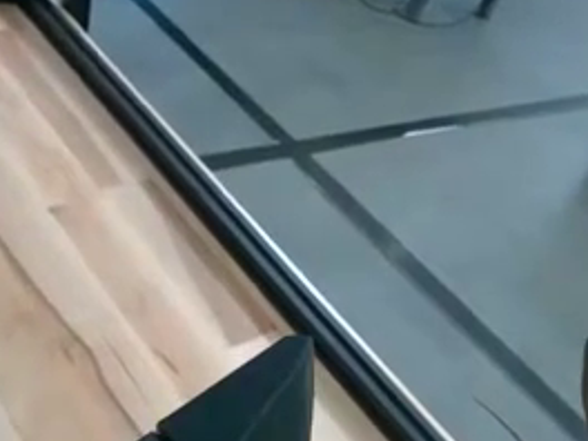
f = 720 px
Tell me the distance from the viewpoint to pixel (433, 47). (Unit: inches)
128.0
Tell me the distance from the viewpoint to pixel (571, 25). (Unit: inches)
159.6
Tell me the distance from the viewpoint to pixel (27, 402). (Unit: inches)
16.3
Tell me the distance from the viewpoint to pixel (1, 168). (Unit: inches)
22.0
Tell me the distance from the viewpoint to pixel (110, 308). (Unit: inches)
19.0
Tell me the distance from the viewpoint to pixel (553, 272). (Unit: inches)
85.5
Give me the depth of pixel (36, 185). (Unit: inches)
21.8
Distance from pixel (36, 185) to pixel (110, 308)? (Unit: inches)
5.0
